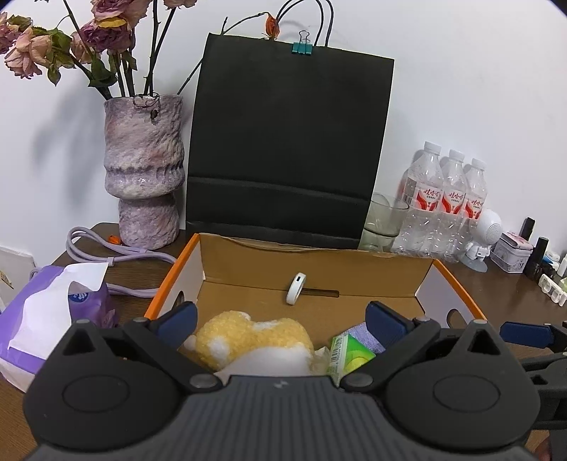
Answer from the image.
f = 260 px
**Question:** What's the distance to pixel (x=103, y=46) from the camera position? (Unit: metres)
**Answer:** approx. 0.18 m

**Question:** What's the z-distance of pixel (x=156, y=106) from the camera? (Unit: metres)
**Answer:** approx. 0.29 m

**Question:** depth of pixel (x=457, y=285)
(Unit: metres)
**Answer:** approx. 0.27 m

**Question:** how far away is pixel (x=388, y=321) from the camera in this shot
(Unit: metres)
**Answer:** approx. 0.11 m

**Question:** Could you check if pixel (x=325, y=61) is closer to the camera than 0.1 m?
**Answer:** no

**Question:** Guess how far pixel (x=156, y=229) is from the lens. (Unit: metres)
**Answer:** approx. 0.38 m

